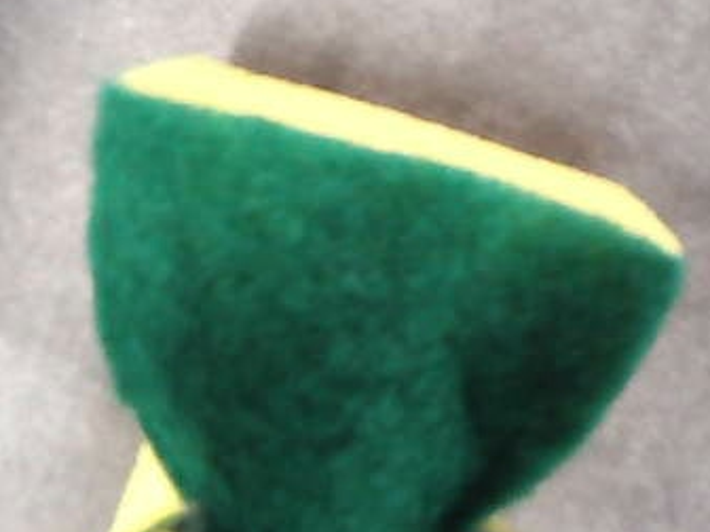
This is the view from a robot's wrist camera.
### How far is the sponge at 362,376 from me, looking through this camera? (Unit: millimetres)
108

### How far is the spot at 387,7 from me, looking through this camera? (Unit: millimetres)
132

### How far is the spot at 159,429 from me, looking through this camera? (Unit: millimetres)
113

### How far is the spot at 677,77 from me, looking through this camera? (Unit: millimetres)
131

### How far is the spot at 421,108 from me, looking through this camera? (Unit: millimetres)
133

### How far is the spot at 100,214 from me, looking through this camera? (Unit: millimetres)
117

